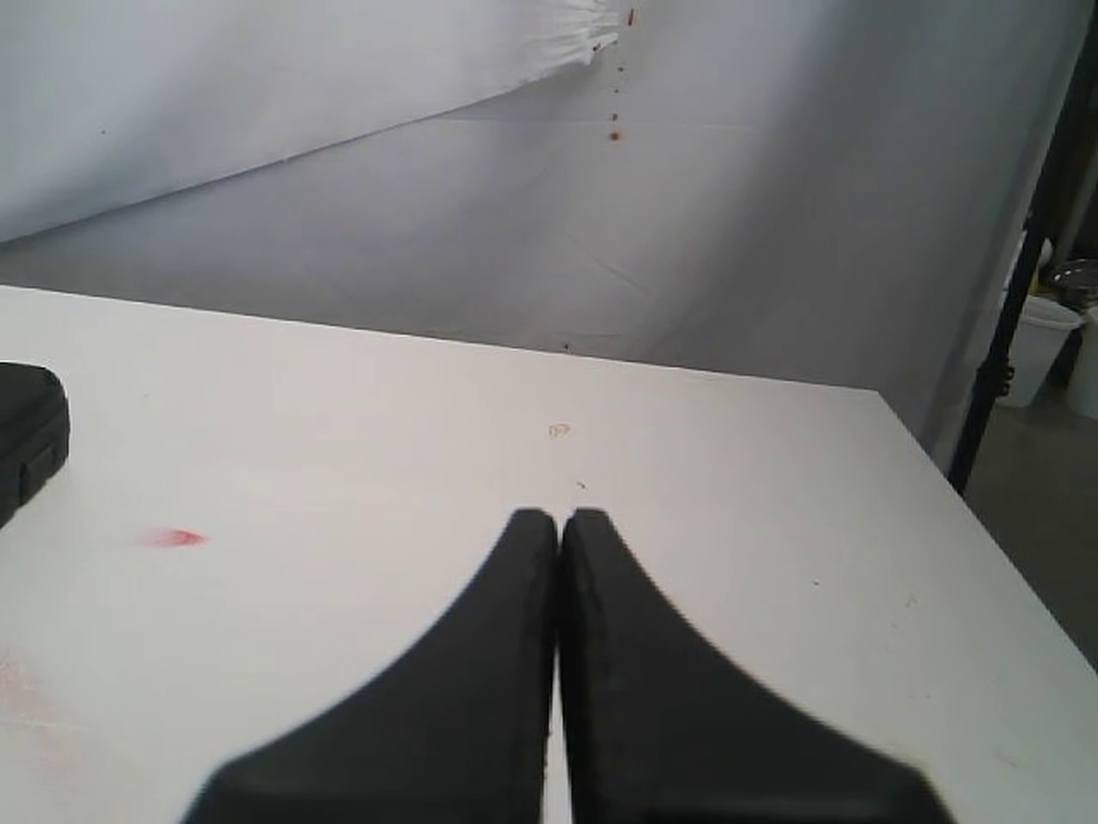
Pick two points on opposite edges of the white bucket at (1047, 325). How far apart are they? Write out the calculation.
Actual span ≈ 32.6 cm
Edges: (1024, 405), (1056, 302)
Span in the image = √((1056 − 1024)² + (405 − 302)²) = 108 px
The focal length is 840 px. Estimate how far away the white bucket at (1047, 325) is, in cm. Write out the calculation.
Depth = focal length × actual span / span in the image = 840 × 32.6 / 108 = 253.6 cm
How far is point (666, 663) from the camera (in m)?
0.076
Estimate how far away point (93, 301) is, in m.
0.692
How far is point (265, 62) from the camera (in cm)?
88.2
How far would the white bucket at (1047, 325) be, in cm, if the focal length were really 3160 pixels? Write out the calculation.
Depth = focal length × actual span / span in the image = 3160 × 32.6 / 108 = 953.9 cm
